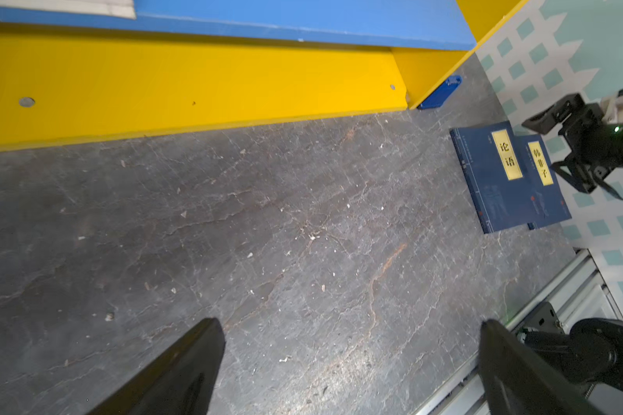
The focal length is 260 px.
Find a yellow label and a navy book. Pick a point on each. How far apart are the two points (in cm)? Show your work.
Yellow label: at (501, 139), depth ≈ 50.1 cm
Navy book: at (514, 196), depth ≈ 47.8 cm
Offset across the image ≈ 10.2 cm
Depth offset = 50.1 − 47.8 = 2.3 cm
Straight-line distance = √(offset across the image² + depth offset²) = √(10.2² + 2.3²) = 10.5 cm
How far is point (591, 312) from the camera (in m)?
0.490
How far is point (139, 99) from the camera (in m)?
0.269
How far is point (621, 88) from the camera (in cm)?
46.4
